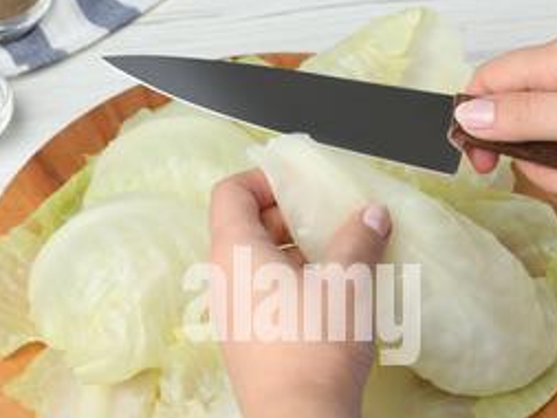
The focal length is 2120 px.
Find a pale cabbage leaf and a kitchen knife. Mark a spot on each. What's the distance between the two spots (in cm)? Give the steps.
Pale cabbage leaf: at (450, 258), depth ~ 104.5 cm
Kitchen knife: at (366, 117), depth ~ 105.6 cm
Gap across the image ~ 8.1 cm
Depth gap = 105.6 - 104.5 = 1.1 cm
Distance = sqrt(gap across the image**2 + depth gap**2) = sqrt(8.1**2 + 1.1**2) = 8.2 cm
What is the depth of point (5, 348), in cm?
109.7
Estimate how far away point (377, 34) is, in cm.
115.5
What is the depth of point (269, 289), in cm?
92.6
